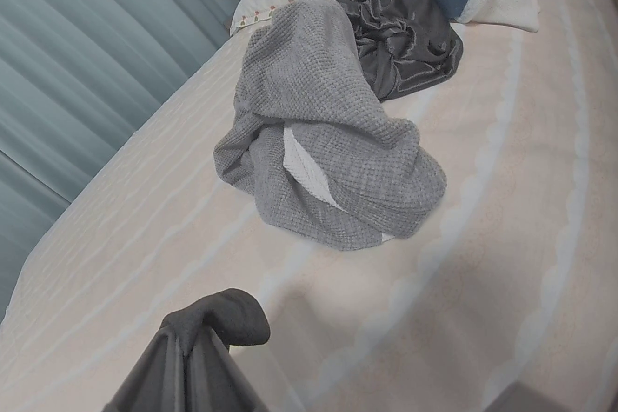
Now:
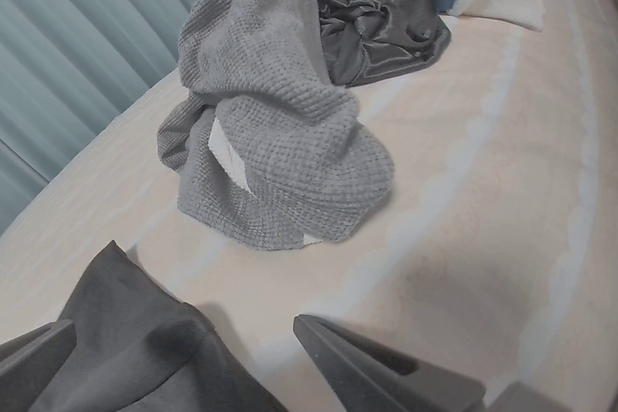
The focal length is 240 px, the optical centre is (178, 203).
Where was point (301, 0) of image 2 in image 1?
[344, 28]
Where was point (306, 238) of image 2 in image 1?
[384, 236]
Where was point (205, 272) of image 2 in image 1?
[298, 275]
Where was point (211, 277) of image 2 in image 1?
[306, 279]
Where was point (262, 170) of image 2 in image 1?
[356, 188]
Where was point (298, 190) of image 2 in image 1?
[385, 202]
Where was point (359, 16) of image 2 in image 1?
[389, 37]
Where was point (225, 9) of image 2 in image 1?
[286, 41]
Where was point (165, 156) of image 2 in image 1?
[225, 172]
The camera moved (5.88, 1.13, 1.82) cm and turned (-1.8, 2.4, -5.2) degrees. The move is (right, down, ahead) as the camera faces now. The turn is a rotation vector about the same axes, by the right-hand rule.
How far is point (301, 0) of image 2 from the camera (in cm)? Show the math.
Match in image 1: (344, 28)
Lens distortion: too large to triangulate
Depth by eye ≈ 14.0 cm
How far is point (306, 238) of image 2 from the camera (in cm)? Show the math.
Match in image 1: (384, 236)
Lens distortion: too large to triangulate
Depth by eye ≈ 11.1 cm
